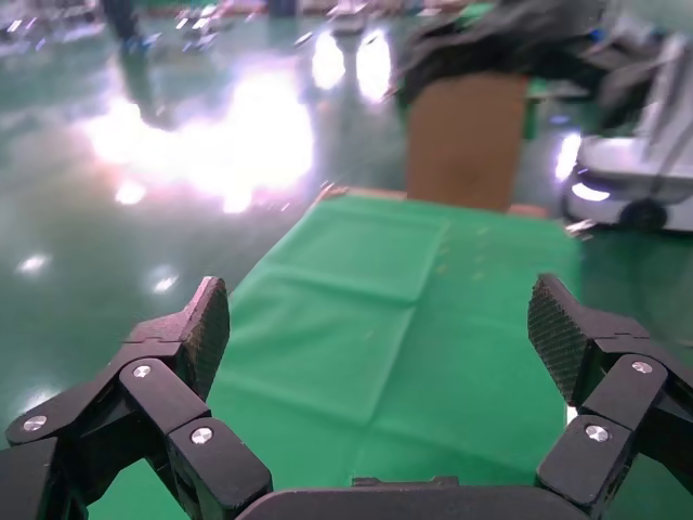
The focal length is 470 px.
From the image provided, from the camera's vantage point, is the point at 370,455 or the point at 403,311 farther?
the point at 403,311

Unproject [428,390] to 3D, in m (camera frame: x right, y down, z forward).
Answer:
(0.120, 0.192, 0.688)

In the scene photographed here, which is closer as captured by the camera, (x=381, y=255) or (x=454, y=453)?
(x=454, y=453)

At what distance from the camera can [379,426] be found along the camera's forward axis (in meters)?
0.634

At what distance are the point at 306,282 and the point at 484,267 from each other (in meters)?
0.357

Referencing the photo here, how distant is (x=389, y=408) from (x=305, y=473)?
0.150 metres

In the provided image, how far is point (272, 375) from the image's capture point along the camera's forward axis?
0.694m

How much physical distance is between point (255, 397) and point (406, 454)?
0.725 ft

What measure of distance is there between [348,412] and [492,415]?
0.665 feet

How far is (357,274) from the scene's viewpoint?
0.905 m

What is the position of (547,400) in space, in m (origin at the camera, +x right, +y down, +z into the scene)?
(0.292, 0.205, 0.680)

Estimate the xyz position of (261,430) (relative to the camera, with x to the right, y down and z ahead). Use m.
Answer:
(-0.112, 0.225, 0.617)

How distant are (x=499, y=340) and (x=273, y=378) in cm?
37.3

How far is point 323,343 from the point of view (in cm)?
75.3

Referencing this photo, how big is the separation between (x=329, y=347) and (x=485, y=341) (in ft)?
0.845

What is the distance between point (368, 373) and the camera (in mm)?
711

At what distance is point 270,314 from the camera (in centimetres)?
79.9

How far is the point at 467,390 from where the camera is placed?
0.691m

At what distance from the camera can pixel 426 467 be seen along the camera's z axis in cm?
58.7

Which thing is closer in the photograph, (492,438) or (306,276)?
(492,438)

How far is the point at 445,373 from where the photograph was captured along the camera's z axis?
28.25 inches
